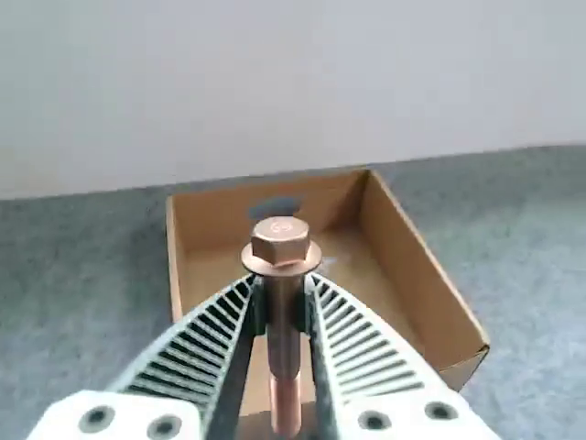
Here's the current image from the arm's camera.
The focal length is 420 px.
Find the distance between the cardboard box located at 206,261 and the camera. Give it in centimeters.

The depth of the cardboard box located at 206,261 is 35.1 cm.

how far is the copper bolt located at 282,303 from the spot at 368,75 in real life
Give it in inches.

Between the spot at 368,75 and the copper bolt located at 282,303, the distance is 14.1 in.

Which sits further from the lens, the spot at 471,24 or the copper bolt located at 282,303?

Of the copper bolt located at 282,303 and the spot at 471,24, the camera is farther from the spot at 471,24.

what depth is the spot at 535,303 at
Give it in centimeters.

The spot at 535,303 appears at a camera distance of 35.9 cm.

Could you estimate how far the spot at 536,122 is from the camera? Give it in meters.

The estimated depth of the spot at 536,122 from the camera is 0.519 m.

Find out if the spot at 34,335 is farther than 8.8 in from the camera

yes

